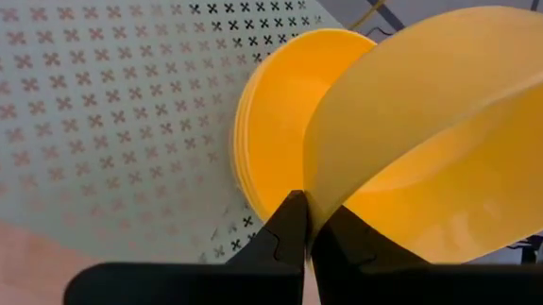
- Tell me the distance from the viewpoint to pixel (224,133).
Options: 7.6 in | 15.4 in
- 7.6 in
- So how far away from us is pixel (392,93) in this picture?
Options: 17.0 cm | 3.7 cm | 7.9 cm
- 7.9 cm
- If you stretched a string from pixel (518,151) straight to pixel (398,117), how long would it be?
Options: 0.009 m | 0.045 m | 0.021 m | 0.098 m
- 0.098 m
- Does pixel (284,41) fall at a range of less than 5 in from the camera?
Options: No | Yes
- No
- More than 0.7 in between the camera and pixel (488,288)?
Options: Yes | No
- Yes
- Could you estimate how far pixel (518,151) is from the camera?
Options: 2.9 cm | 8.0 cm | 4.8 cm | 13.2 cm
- 13.2 cm
